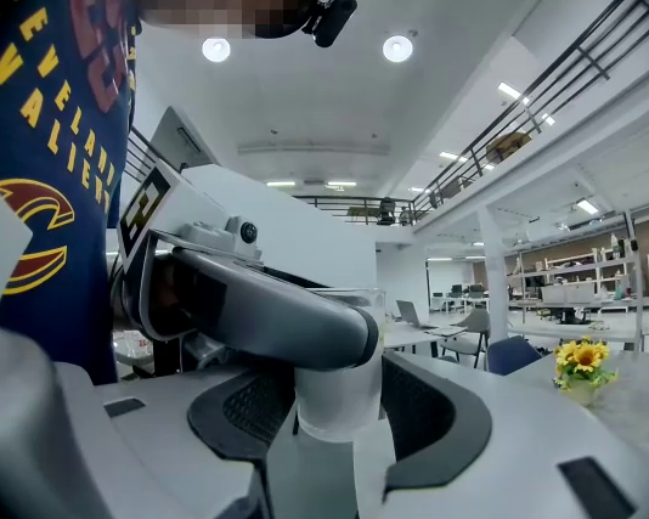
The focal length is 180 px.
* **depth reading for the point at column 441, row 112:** 3.12 meters
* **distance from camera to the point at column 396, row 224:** 5.20 meters
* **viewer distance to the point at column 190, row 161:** 4.87 meters
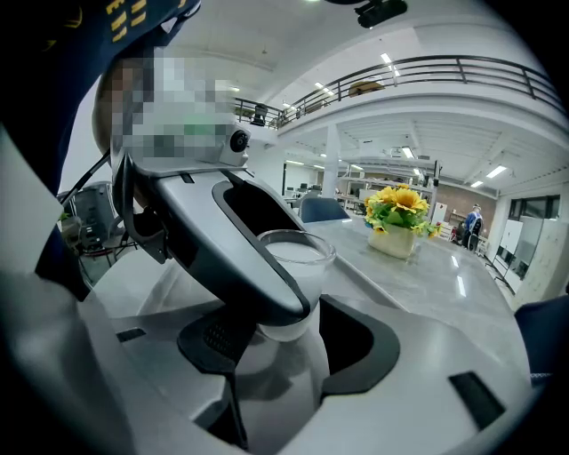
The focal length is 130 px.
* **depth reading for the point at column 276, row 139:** 4.22 meters
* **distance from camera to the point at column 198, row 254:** 0.07 meters
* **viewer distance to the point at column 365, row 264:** 0.25 meters
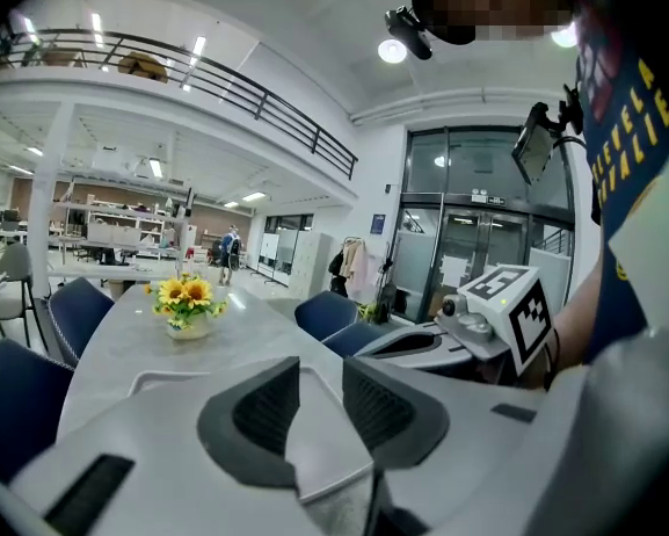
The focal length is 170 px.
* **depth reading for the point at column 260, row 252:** 6.09 meters
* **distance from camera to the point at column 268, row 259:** 5.87 meters
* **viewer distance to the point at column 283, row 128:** 2.66 meters
